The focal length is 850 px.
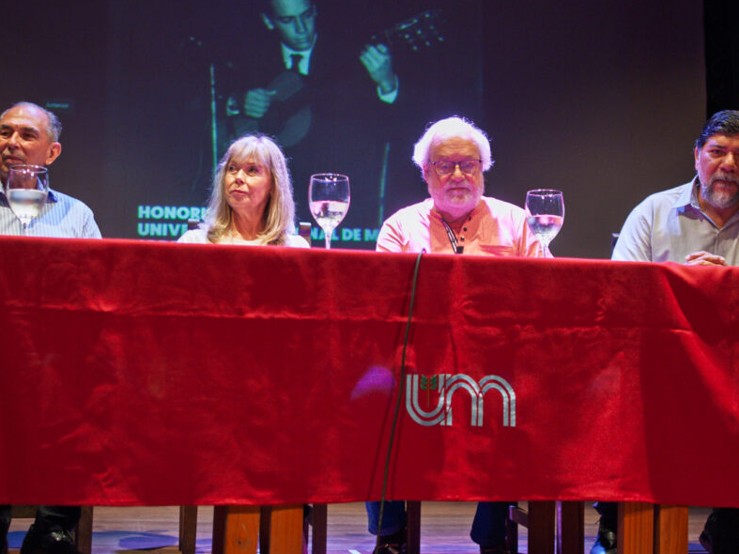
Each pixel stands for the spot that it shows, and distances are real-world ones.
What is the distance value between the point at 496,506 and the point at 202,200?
2.72 meters

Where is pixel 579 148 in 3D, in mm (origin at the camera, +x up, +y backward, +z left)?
(749, -4919, -1229)

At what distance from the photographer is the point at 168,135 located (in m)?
4.50

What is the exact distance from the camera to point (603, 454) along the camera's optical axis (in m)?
1.68

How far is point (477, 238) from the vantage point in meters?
2.63

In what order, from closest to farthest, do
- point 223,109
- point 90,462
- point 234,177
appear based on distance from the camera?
point 90,462 < point 234,177 < point 223,109

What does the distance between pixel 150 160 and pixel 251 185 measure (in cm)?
218

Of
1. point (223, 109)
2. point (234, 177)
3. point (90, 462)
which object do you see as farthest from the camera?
point (223, 109)

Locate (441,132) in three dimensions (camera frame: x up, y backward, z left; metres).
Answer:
(0.43, -2.52, -0.22)

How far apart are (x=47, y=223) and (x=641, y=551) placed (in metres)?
1.99

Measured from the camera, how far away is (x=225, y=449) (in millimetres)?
1596

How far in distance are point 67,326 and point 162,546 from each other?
4.42 feet

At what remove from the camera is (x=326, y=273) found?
163cm

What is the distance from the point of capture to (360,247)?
4.72 m

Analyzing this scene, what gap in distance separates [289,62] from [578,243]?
1.93 meters

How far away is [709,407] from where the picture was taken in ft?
5.60

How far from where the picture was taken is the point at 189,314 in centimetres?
160

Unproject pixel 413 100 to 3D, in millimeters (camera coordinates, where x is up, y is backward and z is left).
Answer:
(982, -4684, -246)

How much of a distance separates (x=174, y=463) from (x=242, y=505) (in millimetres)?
150

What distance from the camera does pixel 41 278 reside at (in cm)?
157

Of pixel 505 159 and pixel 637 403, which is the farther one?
pixel 505 159

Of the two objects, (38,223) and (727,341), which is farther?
(38,223)

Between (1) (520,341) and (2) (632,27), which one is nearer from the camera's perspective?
(1) (520,341)
